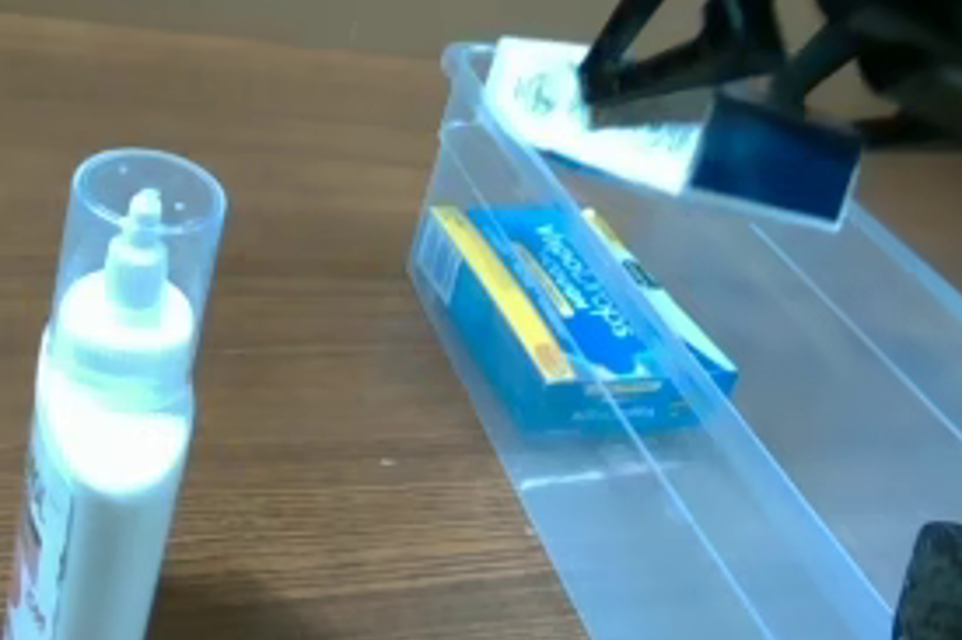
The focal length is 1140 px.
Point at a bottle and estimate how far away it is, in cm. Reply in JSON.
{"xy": [113, 414], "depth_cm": 21.4}
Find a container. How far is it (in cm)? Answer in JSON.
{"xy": [725, 529], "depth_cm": 27.1}
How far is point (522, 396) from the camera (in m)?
0.37
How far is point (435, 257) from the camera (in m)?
0.44
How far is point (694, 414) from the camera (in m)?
0.28
